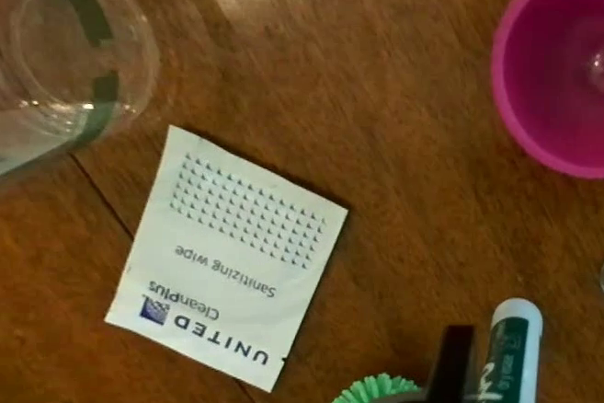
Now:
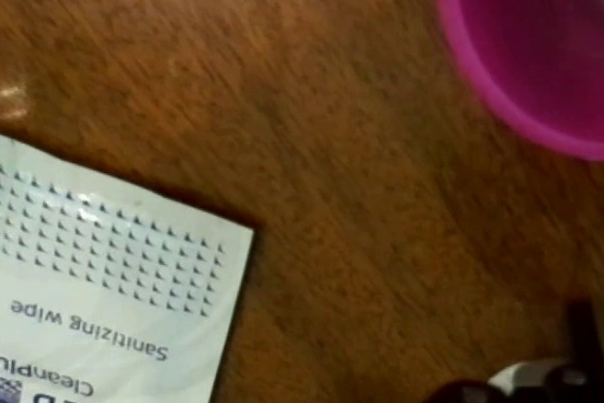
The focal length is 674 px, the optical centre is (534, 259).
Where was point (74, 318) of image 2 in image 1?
[215, 262]
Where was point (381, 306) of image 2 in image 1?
[427, 271]
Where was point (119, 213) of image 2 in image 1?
[260, 192]
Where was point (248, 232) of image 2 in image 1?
[344, 211]
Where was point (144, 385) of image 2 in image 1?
[254, 314]
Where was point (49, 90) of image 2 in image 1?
[228, 107]
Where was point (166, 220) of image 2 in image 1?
[291, 198]
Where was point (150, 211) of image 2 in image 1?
[281, 191]
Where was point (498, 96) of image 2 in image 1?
[521, 132]
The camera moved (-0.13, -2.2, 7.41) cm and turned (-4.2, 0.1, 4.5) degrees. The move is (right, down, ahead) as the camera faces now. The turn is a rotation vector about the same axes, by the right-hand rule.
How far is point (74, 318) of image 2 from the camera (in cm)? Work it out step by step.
Match in image 1: (215, 262)
Lens distortion: small
With the camera's turn undone = (215, 262) rotated by (4.2, -0.1, -4.5) degrees = (213, 238)
Disparity in x = 213 - 74 = 139 px
Pixels from centre = 213 - 534 = -321 px
Depth = (focal length * move right - pixels from centre * move ahead) / disparity = (674 * (-0.13) - (-321) * 7.41) / 139 = (-87.62 - (-2378.61)) / 139 = 2290.99 / 139 = 16.5 cm
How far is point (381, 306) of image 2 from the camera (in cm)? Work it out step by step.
Match in image 1: (427, 271)
Lens distortion: small
With the camera's turn undone = (427, 271) rotated by (4.2, -0.1, -4.5) degrees = (425, 230)
Disparity in y = 230 - 306 = -76 px
Pixels from centre = 230 - 259 = -29 px
Depth = (focal length * move down - pixels from centre * move ahead) / disparity = (674 * (-2.2) - (-29) * 7.41) / (-76) = (-1482.8 - (-214.89)) / (-76) = -1267.91 / (-76) = 16.7 cm
